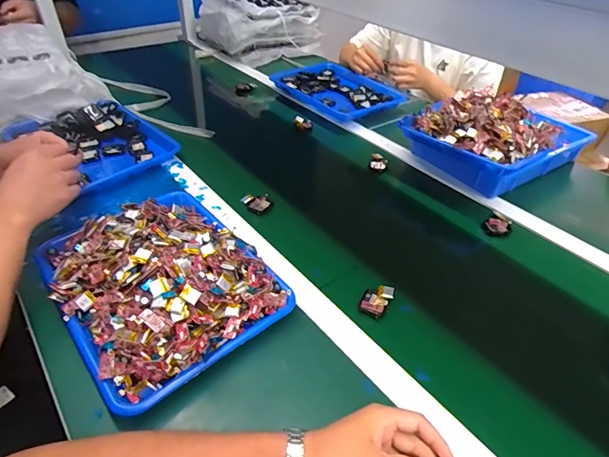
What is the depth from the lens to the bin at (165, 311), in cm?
55.2
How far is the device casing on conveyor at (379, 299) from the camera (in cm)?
57.1
